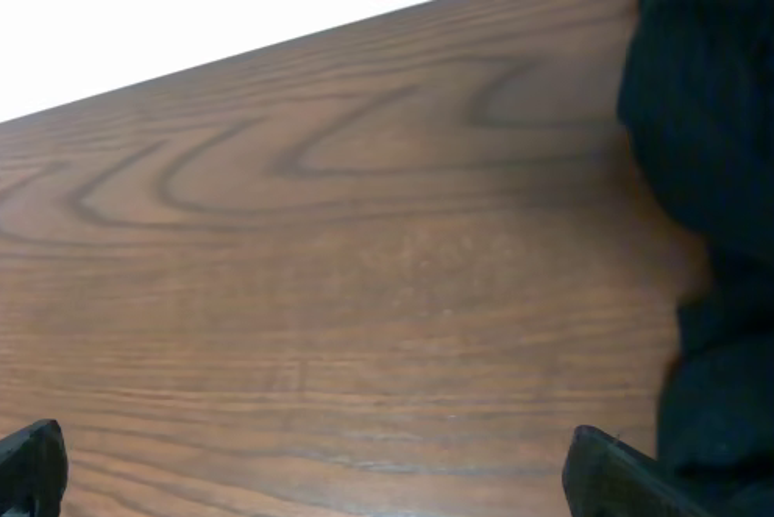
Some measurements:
Please say distance from gripper finger tip until the black garment at (720, 80). Answer in millimetres. A rough figure will do. Say it as you would aloud. two hundred sixty-two millimetres
